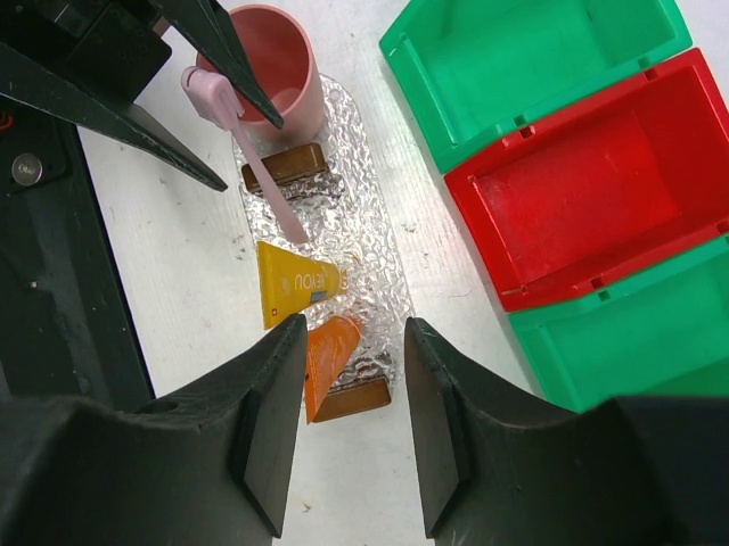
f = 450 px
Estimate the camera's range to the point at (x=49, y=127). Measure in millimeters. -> 409
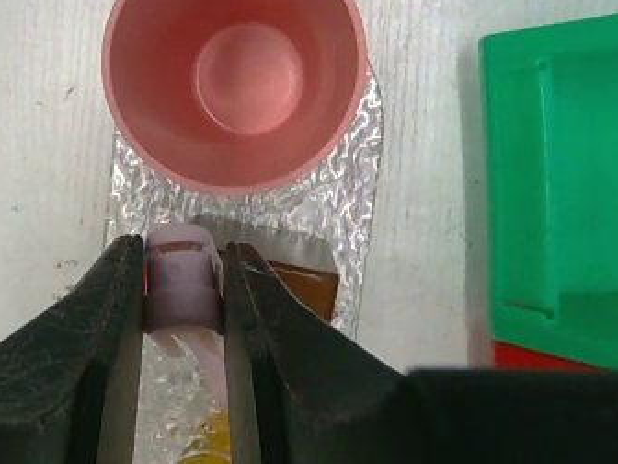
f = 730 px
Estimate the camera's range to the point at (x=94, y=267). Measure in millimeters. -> 120
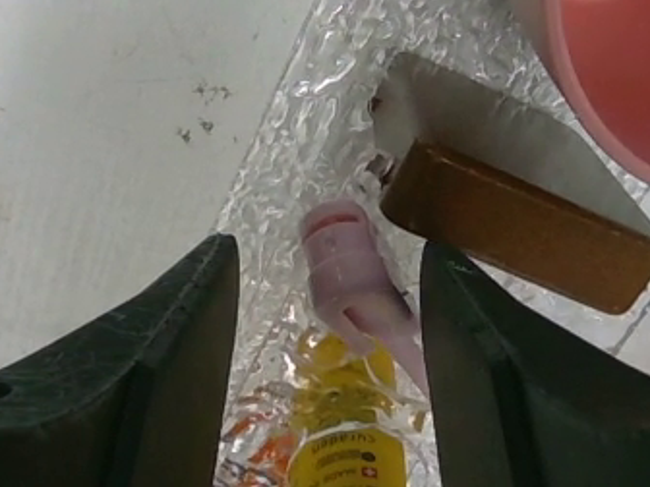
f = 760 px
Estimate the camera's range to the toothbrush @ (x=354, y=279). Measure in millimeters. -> 143
